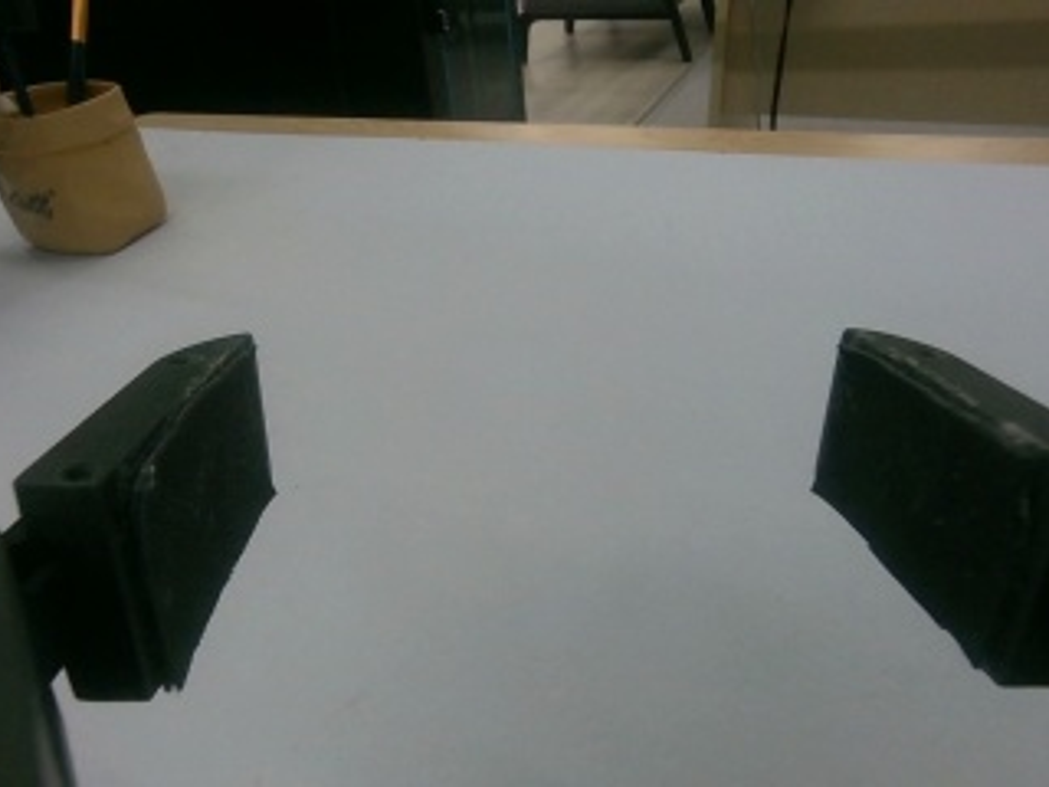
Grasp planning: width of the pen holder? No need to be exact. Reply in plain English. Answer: It's about 8 cm across.
